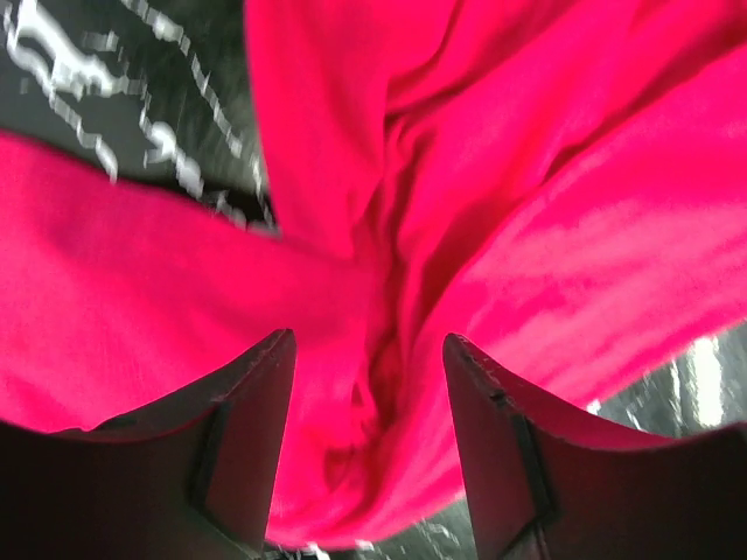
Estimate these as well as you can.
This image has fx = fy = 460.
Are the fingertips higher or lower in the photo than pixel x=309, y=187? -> Lower.
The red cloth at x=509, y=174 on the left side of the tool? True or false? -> False.
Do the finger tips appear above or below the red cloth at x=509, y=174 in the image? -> Below.
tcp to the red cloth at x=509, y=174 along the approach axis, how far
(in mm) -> 56 millimeters.
